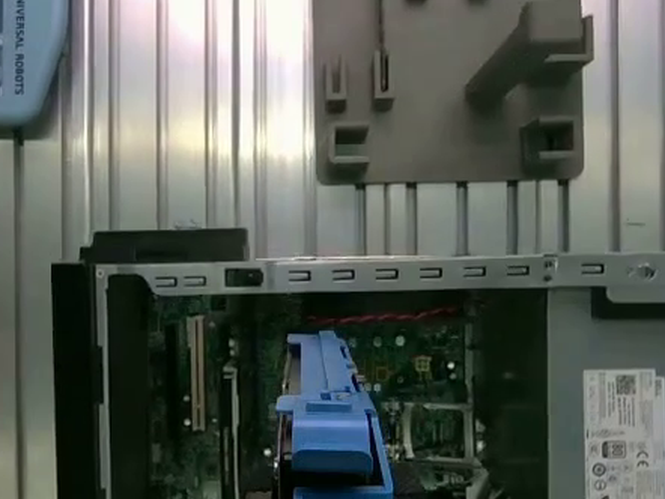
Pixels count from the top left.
Estimate the camera's range to the disk at pixel (330, 486). Measure in mm. Tell me briefly.
130 mm or so.
When you look at this picture and think about how far things are from the camera, which would you say is nearer, the surface at (656, 187) or the surface at (106, 268)? Answer in a sentence.
The surface at (106, 268) is closest.
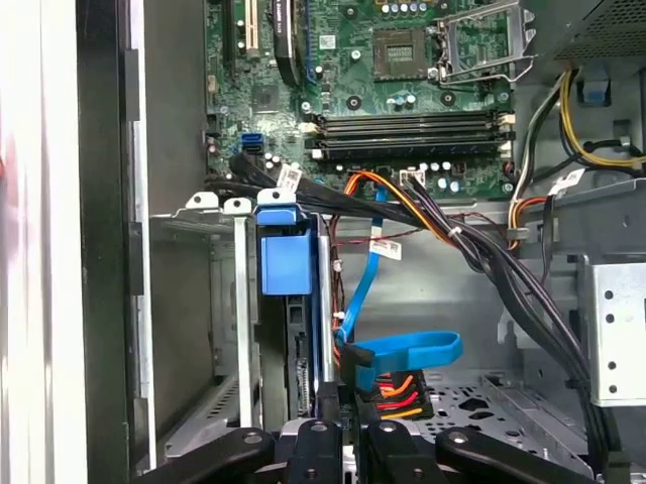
Estimate the camera's range to the surface at (177, 173). Measure in mm. Tell me briefly.
252 mm or so.
When you look at this picture and think about how far things are from the camera, which would you say is nearer, the surface at (275, 53) or the surface at (350, 383)? Answer in a sentence.
The surface at (350, 383) is closest.
